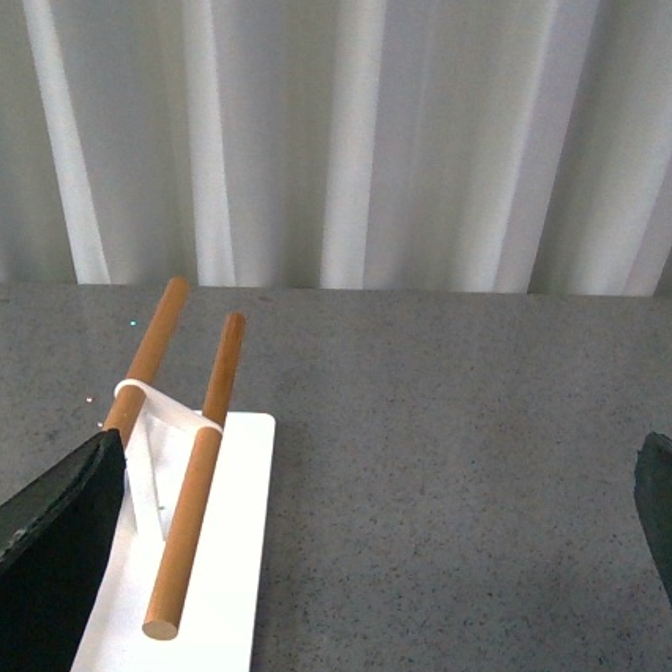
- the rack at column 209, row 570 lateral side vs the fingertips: left
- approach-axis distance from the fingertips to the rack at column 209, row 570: 18.7cm
